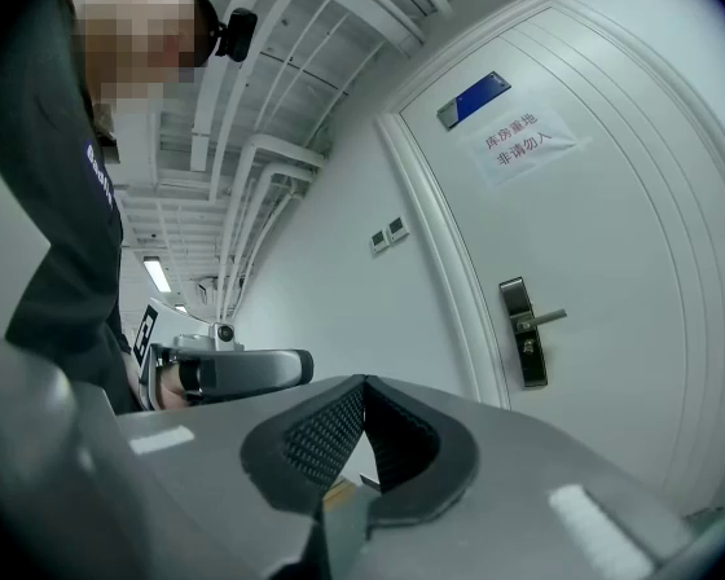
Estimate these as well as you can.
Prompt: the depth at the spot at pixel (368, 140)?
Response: 34.1 in

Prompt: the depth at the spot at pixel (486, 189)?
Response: 20.1 in

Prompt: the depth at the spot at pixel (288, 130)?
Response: 39.7 in

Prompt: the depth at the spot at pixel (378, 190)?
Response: 33.3 in

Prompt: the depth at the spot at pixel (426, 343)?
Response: 28.7 in

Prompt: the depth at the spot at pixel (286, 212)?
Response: 65.4 in

